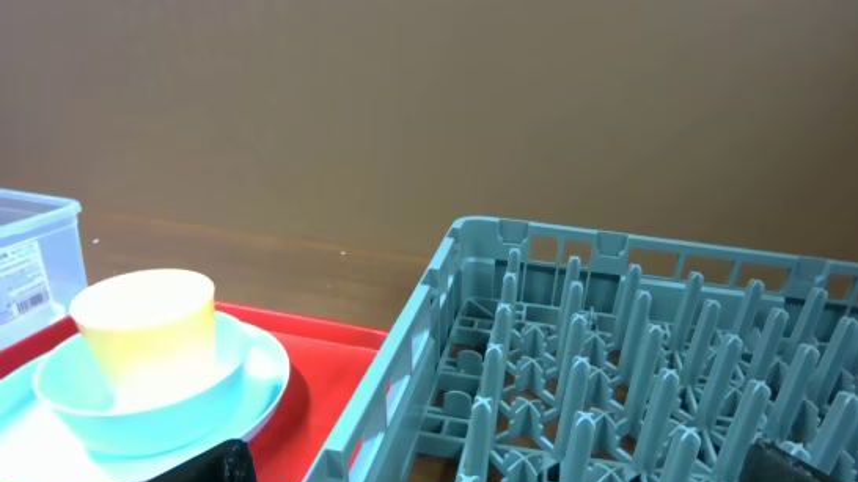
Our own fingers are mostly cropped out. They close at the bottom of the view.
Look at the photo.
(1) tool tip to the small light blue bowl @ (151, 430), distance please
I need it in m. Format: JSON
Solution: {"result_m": 0.290}
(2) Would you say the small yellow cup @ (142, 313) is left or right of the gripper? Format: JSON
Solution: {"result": "left"}
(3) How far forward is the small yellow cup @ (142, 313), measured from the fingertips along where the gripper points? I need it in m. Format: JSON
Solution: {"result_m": 0.199}
